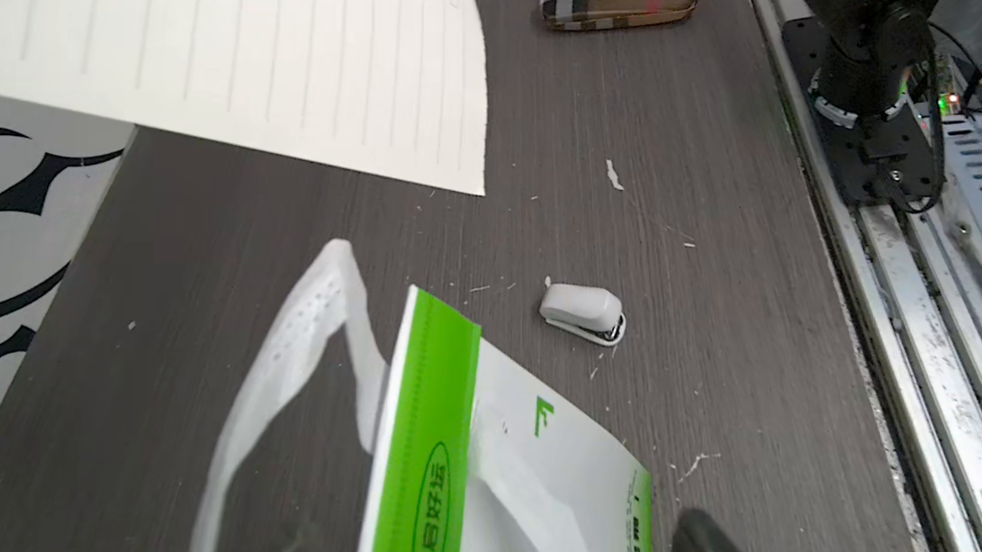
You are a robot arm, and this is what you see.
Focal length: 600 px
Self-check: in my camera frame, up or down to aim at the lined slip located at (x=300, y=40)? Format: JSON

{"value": "up"}

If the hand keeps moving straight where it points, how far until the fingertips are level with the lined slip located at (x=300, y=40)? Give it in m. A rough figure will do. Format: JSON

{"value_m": 0.10}

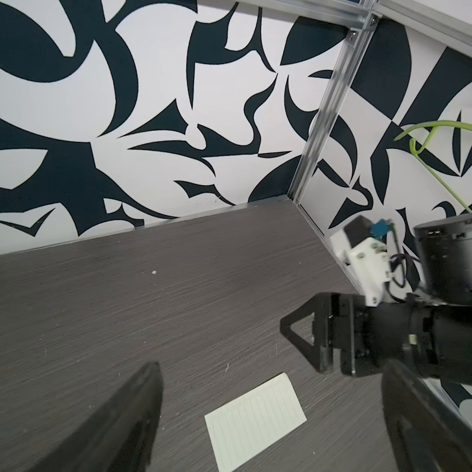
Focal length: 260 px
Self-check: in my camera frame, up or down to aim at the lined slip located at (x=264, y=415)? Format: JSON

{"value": "down"}

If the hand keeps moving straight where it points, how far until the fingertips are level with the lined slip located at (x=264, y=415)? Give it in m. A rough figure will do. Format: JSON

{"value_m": 0.17}

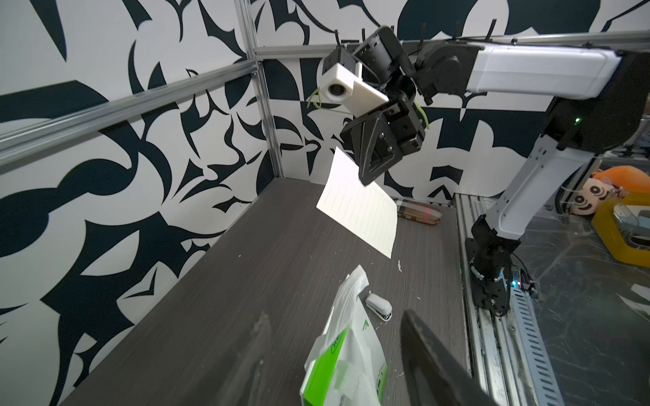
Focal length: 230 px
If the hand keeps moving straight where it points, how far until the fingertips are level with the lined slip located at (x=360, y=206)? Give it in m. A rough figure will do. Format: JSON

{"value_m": 0.17}

